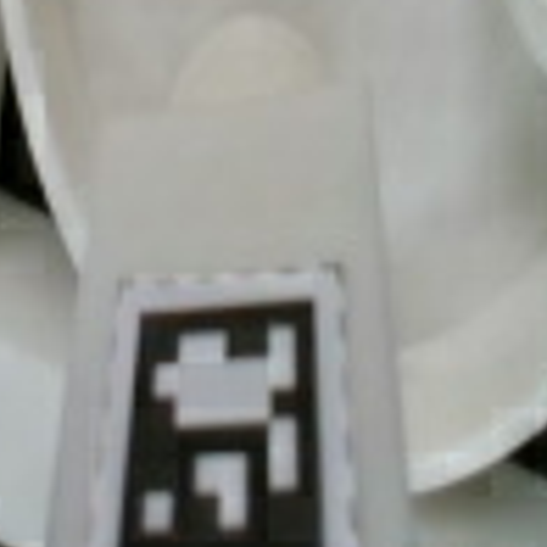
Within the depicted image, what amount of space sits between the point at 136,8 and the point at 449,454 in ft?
0.200

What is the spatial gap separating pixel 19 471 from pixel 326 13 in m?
0.063

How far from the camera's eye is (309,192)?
0.103 m

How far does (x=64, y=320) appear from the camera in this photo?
0.139 metres

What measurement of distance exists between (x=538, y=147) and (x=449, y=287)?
0.061 feet

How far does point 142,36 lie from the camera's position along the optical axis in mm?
139

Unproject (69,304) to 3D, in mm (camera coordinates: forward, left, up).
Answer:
(142, 33, -3)

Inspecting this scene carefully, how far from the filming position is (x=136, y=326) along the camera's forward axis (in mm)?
95

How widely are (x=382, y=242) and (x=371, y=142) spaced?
0.011 m

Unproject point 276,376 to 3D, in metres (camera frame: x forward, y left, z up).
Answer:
(0.091, 0.000, -0.006)

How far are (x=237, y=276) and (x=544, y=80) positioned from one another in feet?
0.216

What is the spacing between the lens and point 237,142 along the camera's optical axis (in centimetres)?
10.8

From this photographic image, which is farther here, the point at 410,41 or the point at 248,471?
the point at 410,41

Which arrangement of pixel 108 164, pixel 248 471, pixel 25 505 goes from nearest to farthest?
1. pixel 248 471
2. pixel 108 164
3. pixel 25 505

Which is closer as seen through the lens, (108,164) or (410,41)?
(108,164)

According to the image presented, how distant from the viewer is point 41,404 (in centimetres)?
13.2

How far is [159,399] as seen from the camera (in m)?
0.090

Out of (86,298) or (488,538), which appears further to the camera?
(488,538)

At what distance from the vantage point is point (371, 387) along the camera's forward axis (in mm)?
89

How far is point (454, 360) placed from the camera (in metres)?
0.144

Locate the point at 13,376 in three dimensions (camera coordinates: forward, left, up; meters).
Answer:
(0.131, 0.039, -0.009)

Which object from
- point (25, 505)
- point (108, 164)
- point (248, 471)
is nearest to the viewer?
point (248, 471)
